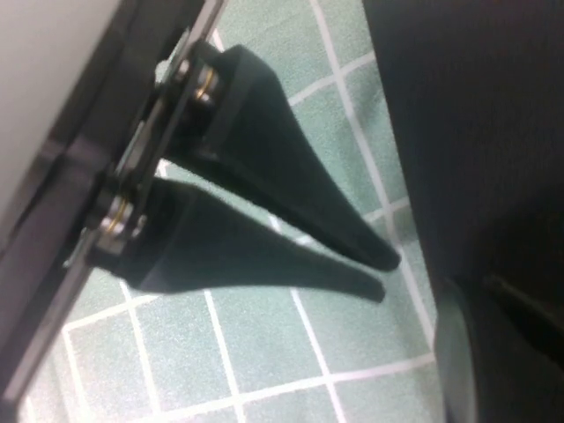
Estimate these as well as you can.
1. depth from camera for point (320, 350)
19.8 cm
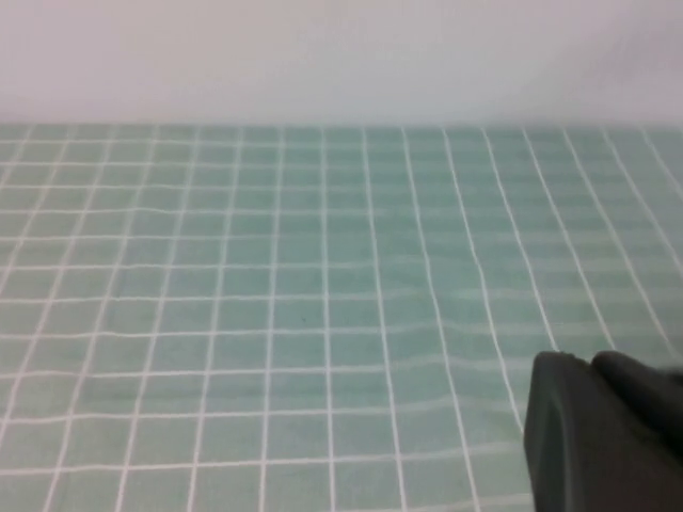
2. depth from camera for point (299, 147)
74.7 cm
